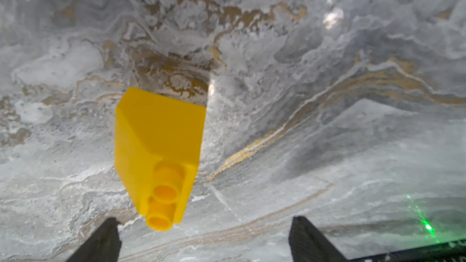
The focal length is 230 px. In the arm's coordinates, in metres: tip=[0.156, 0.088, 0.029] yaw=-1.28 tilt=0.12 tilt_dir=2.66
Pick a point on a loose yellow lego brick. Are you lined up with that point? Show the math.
Loose yellow lego brick: at (159, 149)
Where the gripper would land: (213, 181)
Error right in the image ~ -0.015 m
Error up in the image ~ 0.045 m
Image right, in the arm's axes = (cos(yaw), sin(yaw)) = (cos(-1.28), sin(-1.28)) = (0.287, -0.958)
Image up, in the arm's axes = (-sin(yaw), cos(yaw)) = (0.958, 0.287)
Move = error right * image right + error up * image up = -0.015 * (0.287, -0.958) + 0.045 * (0.958, 0.287) = (0.039, 0.027) m
New position = tip + move = (0.156, 0.088) + (0.039, 0.027) = (0.195, 0.115) m
Distance to move = sqrt(0.039**2 + 0.027**2) = 0.047 m
Lined up (within 0.02 m)? 0.047 >= 0.02, so no
